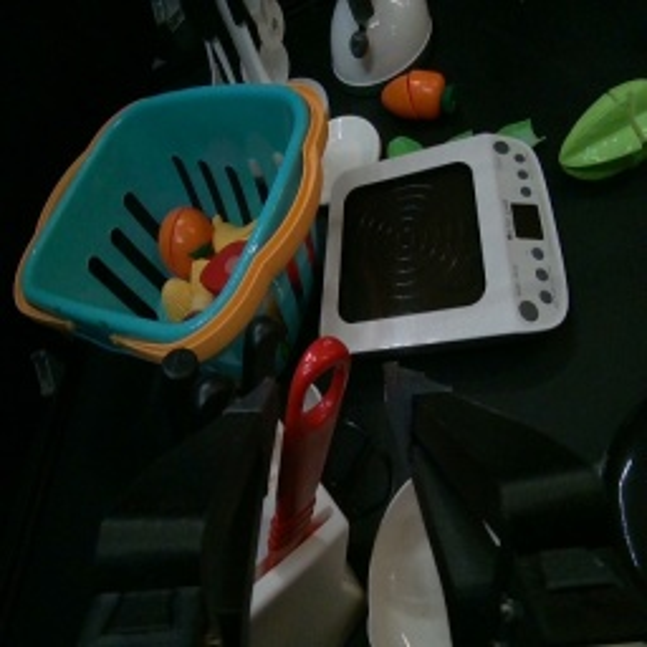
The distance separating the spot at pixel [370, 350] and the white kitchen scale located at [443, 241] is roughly 3.5 in.
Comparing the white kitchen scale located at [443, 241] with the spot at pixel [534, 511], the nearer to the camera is the spot at pixel [534, 511].
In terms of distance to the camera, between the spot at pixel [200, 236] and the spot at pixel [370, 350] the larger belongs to the spot at pixel [200, 236].
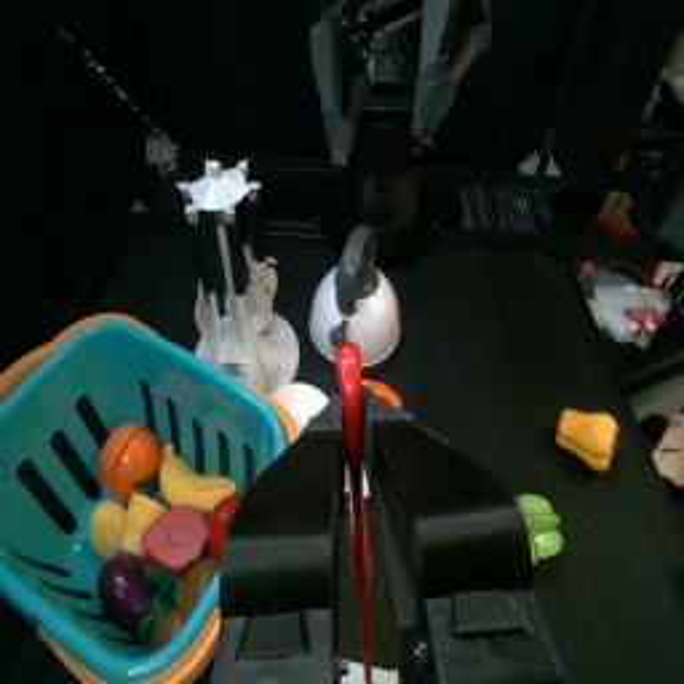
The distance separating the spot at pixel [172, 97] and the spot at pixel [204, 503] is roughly 25.6 in.
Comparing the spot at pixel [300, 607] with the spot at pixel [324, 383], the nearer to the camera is the spot at pixel [300, 607].
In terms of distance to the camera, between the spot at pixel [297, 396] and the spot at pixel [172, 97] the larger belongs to the spot at pixel [172, 97].
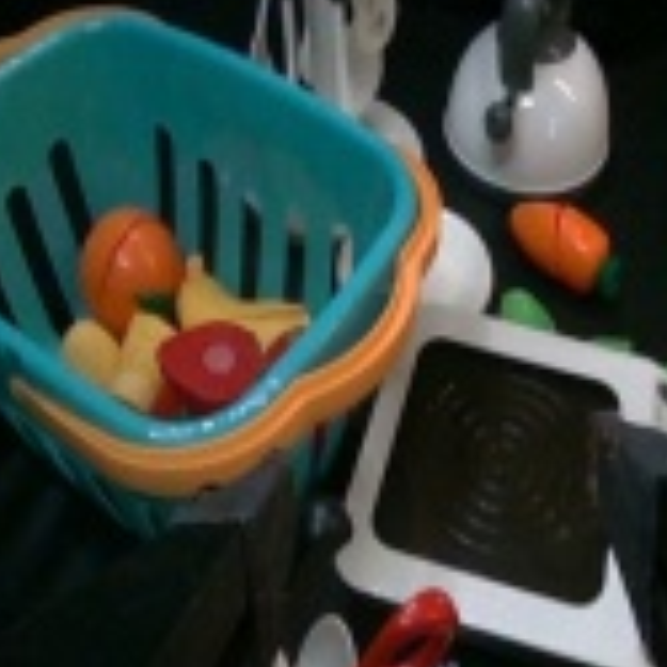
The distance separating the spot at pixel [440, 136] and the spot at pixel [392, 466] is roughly 10.8 in.
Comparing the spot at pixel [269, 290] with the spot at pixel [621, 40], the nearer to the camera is the spot at pixel [269, 290].
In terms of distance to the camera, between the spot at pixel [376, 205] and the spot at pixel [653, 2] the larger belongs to the spot at pixel [653, 2].
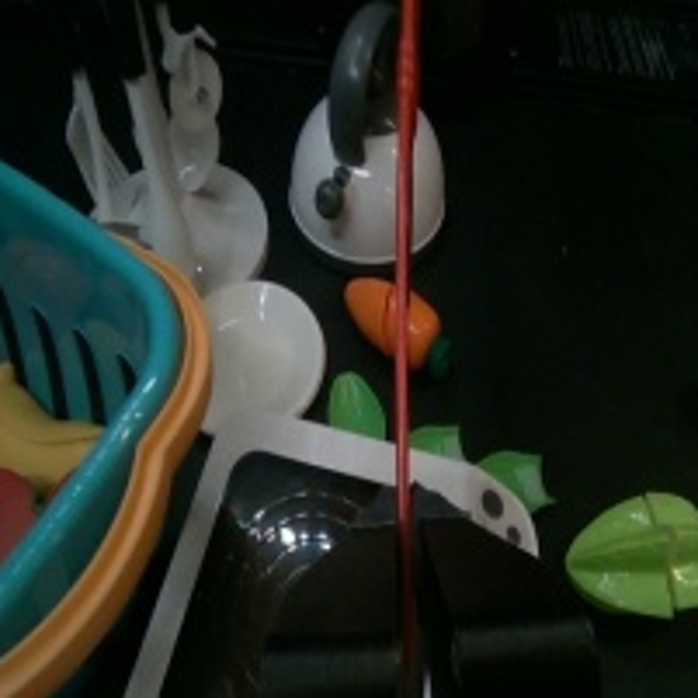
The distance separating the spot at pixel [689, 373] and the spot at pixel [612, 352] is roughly 2.3 in.
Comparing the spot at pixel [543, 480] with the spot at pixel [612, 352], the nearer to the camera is the spot at pixel [543, 480].
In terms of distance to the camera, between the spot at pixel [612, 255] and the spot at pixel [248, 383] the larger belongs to the spot at pixel [612, 255].
